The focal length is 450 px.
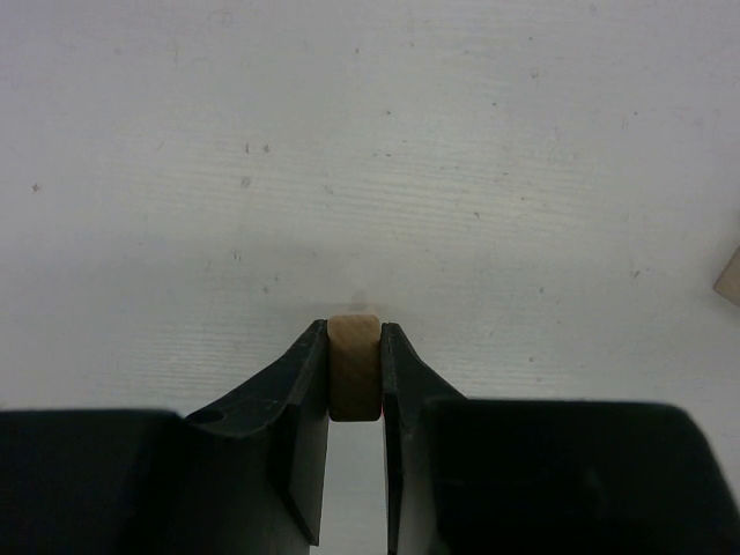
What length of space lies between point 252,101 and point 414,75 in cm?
6.9

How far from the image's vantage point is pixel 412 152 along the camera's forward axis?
193 millimetres

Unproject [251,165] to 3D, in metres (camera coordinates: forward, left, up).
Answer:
(0.188, 0.053, 0.048)

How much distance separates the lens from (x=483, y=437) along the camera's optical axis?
33mm

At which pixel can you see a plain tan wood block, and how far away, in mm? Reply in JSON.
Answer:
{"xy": [355, 368], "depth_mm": 131}

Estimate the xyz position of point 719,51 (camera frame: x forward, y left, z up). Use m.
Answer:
(0.200, -0.153, 0.103)

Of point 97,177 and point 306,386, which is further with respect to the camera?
point 97,177

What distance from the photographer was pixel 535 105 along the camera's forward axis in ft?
0.648

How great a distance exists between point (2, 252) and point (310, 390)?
16.8 cm

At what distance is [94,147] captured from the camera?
0.184 meters

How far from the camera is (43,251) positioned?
7.33 inches

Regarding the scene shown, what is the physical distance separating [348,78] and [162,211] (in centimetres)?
9.6

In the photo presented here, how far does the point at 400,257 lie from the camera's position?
7.69 inches

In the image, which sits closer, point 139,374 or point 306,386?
point 306,386

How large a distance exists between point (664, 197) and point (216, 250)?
20.2cm

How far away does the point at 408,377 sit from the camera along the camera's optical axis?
0.095 m

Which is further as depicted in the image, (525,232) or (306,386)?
(525,232)

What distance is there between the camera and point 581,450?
32 mm
